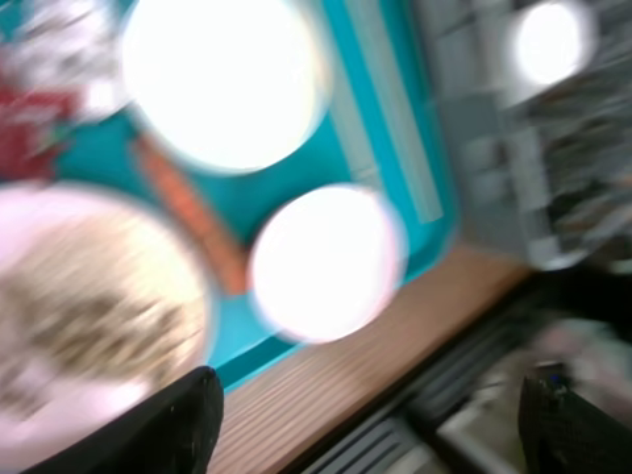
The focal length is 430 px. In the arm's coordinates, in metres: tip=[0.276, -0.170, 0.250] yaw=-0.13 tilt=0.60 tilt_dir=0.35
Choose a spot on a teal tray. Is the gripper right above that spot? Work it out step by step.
Teal tray: at (373, 146)
Where the gripper would land: (194, 229)
Error right in the image ~ 0.150 m
Error up in the image ~ 0.058 m
Image right, in the arm's axes = (cos(yaw), sin(yaw)) = (cos(-0.13), sin(-0.13)) = (0.992, -0.130)
Image up, in the arm's axes = (-sin(yaw), cos(yaw)) = (0.130, 0.992)
Move = error right * image right + error up * image up = 0.150 * (0.992, -0.130) + 0.058 * (0.130, 0.992) = (0.156, 0.038) m
New position = tip + move = (0.276, -0.170) + (0.156, 0.038) = (0.432, -0.132) m
Length of the move = sqrt(0.156**2 + 0.038**2) = 0.161 m
Lined up (within 0.02 m)? 0.161 >= 0.02, so no
